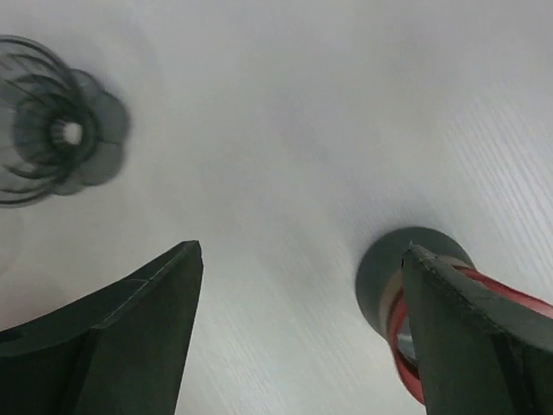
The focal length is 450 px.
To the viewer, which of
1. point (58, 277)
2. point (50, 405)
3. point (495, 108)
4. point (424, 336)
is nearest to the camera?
point (50, 405)

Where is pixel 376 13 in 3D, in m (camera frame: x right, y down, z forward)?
(0.075, -0.146, 0.329)

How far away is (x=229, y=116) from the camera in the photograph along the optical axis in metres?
0.346

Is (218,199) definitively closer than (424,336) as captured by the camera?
No

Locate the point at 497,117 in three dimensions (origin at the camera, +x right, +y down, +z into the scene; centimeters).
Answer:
(16.6, -6.8, 32.5)

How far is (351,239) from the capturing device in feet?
1.127

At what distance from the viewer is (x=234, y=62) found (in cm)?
34.2

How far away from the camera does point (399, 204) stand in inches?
13.30

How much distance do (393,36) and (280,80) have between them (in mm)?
91

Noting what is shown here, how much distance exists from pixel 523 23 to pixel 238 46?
0.214m

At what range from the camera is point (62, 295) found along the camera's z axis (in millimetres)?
371

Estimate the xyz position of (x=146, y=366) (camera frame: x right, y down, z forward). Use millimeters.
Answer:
(-29, 36, 103)

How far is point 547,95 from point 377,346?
23.0cm

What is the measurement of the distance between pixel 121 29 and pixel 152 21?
2.5 centimetres

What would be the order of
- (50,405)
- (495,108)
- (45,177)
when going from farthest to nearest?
(45,177) > (495,108) > (50,405)

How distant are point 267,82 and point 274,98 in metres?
0.013

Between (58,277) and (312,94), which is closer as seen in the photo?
(312,94)

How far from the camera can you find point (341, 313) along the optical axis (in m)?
0.349

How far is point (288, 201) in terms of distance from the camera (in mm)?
346

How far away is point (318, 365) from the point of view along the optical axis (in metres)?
0.354

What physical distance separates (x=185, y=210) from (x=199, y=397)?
0.497 feet

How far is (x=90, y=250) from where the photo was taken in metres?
0.365

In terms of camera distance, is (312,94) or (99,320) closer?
(99,320)
